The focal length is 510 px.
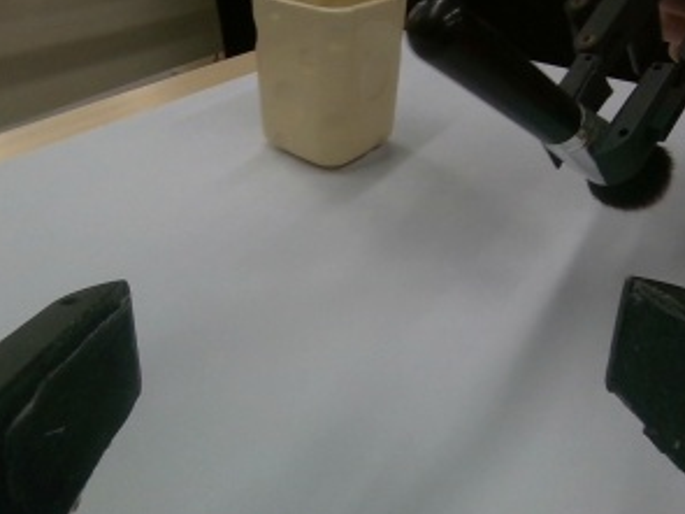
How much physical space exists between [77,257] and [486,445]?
0.774ft

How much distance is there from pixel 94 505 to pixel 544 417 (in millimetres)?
180

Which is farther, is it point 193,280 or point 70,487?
point 193,280

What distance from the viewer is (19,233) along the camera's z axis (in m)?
0.296

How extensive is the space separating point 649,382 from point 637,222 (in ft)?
0.935

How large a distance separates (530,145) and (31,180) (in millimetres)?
373

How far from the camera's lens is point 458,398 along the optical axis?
0.218 meters

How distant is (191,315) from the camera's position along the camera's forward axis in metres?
0.250

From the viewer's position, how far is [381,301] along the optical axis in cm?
26.4

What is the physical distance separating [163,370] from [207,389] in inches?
0.93

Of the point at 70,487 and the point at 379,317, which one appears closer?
the point at 70,487

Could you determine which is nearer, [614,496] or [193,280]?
[614,496]

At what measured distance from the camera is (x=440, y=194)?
0.346 metres

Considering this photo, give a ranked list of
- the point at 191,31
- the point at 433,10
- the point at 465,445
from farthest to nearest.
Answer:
1. the point at 191,31
2. the point at 465,445
3. the point at 433,10

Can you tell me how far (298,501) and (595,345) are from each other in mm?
159

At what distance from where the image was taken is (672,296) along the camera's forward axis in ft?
0.272

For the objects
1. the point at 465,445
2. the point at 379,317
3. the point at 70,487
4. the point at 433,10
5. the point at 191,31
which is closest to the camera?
the point at 70,487

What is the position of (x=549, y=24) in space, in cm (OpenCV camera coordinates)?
(31.8, -35.9, 79.3)

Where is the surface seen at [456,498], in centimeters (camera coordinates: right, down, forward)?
(4.2, 8.9, 18.4)

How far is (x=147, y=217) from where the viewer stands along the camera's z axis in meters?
0.313

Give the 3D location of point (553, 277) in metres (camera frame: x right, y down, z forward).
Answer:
(0.117, 0.012, 0.284)

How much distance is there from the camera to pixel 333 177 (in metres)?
0.357

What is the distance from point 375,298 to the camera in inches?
10.41
